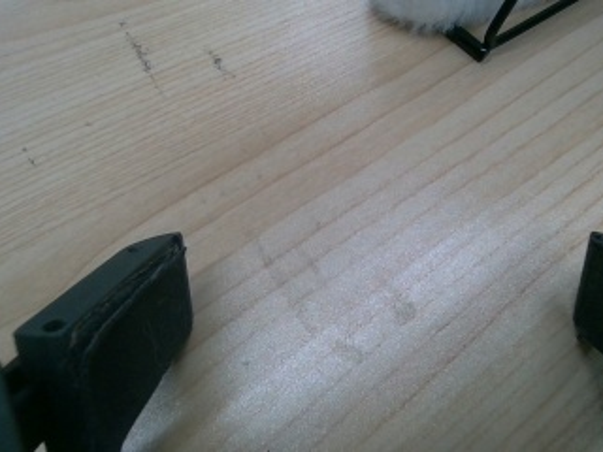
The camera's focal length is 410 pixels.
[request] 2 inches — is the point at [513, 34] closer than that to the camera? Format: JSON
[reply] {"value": false}
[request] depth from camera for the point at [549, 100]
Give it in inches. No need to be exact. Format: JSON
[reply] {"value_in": 5}
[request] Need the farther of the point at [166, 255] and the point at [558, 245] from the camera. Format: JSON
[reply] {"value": "point at [558, 245]"}
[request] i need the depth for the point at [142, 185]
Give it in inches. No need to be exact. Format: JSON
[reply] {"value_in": 5}
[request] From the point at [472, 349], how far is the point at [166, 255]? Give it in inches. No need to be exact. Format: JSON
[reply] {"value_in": 3}
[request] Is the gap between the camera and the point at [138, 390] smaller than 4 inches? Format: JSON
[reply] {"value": true}
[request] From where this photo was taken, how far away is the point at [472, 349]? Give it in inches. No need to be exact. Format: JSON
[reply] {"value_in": 4}
